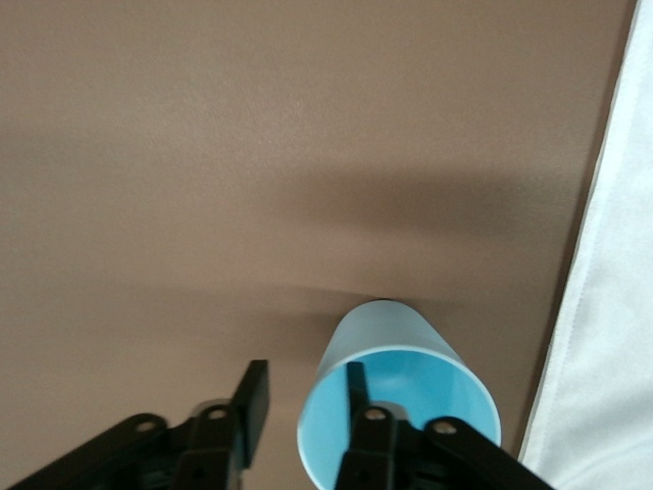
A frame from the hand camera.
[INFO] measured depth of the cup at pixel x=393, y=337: 15.4 cm
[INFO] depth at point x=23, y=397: 24.5 cm
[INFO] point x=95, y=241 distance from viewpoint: 22.4 cm
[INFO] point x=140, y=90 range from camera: 20.7 cm
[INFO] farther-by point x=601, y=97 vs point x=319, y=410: 3.1 cm
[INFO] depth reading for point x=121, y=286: 22.9 cm
